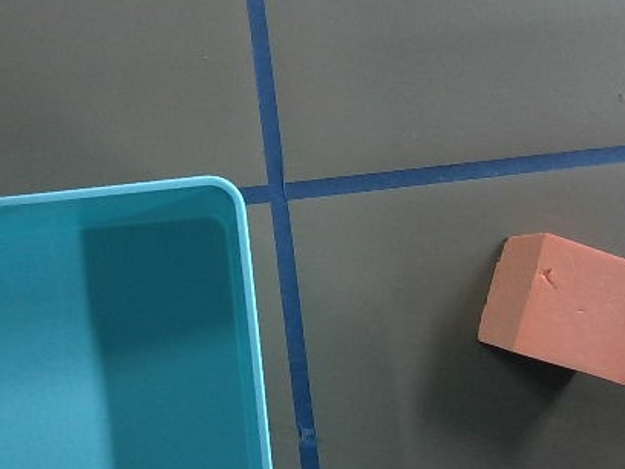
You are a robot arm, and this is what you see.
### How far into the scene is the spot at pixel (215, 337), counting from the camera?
That's 0.391 m.

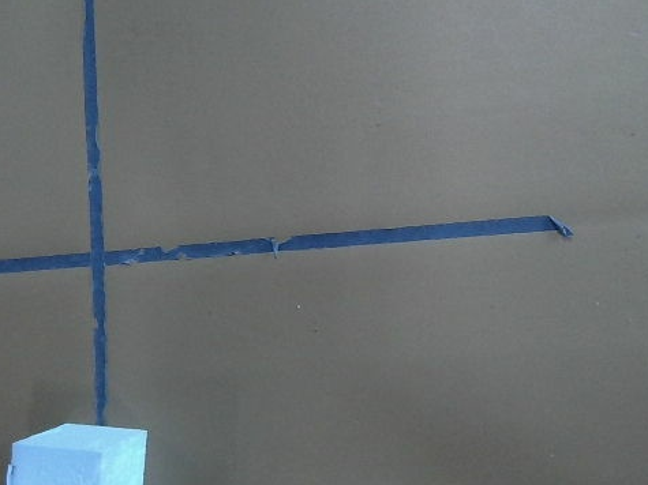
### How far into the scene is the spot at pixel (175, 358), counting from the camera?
That's 0.430 m.

